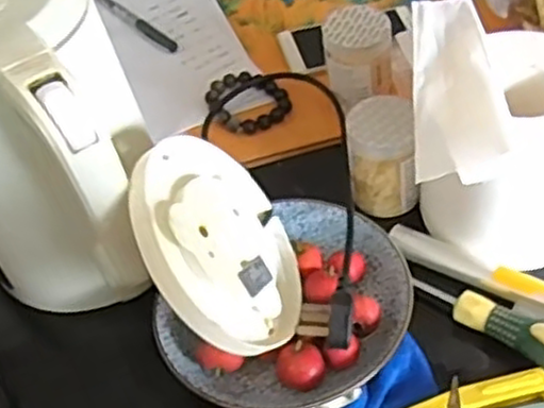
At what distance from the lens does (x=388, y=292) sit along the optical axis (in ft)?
1.785

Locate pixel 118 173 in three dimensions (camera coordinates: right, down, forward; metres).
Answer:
(-0.084, -0.016, 0.452)

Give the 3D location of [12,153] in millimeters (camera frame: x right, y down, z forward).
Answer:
(-144, -28, 468)

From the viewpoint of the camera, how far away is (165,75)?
2.424 feet

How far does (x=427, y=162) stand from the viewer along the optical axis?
496mm

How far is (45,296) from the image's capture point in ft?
1.938

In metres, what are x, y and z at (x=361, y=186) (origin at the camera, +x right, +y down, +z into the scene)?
(0.072, -0.014, 0.604)

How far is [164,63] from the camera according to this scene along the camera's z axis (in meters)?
0.754

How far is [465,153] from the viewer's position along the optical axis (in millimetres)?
483

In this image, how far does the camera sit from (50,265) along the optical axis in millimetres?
561

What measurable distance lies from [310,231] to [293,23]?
10.77 inches

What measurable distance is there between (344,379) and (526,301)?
145 mm

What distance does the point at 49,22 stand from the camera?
0.454m

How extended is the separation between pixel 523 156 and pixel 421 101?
0.275 feet

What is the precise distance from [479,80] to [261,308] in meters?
0.217

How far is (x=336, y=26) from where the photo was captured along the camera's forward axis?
0.647m

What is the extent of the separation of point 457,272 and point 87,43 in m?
0.293

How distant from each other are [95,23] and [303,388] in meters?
0.268
